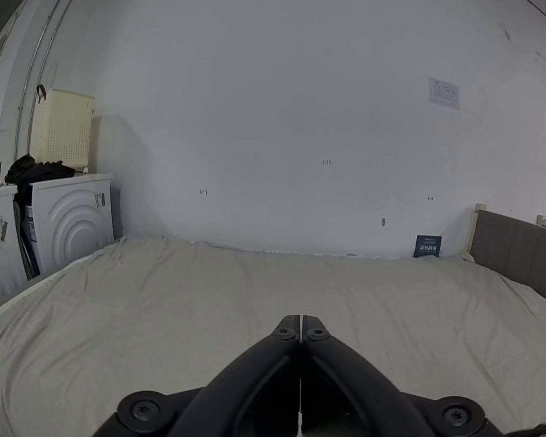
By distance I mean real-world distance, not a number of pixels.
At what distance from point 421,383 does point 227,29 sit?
1.68 meters

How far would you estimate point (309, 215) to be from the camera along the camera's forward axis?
1.16 meters

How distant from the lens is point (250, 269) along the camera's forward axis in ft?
2.87

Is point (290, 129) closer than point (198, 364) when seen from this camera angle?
No

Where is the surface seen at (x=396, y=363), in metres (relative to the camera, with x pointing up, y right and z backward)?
(-0.327, 0.261, -0.388)

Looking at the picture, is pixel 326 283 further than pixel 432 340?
Yes

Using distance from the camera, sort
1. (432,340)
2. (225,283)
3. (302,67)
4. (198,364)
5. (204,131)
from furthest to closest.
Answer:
1. (204,131)
2. (302,67)
3. (225,283)
4. (432,340)
5. (198,364)

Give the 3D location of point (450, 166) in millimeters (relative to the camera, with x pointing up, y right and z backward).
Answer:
(301, 997, -1000)

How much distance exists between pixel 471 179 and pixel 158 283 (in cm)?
165.3

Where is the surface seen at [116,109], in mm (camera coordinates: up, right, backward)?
(707, -1066, -1187)

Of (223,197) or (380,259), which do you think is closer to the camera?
(380,259)

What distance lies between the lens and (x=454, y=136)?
37.85 inches

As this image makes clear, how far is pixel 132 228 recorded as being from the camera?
1319 mm

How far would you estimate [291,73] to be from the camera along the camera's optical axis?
102.4cm

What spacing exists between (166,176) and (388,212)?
4.107ft

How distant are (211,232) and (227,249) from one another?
8.66 inches

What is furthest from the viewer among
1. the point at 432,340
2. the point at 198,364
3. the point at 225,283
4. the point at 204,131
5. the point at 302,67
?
the point at 204,131

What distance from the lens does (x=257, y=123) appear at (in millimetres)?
1100

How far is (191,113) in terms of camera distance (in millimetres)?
1131

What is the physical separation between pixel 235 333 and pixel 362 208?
0.89 m

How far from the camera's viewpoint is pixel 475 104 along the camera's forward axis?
0.89 m

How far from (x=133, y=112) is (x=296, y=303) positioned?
1.42 meters

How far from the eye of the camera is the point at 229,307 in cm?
61.0
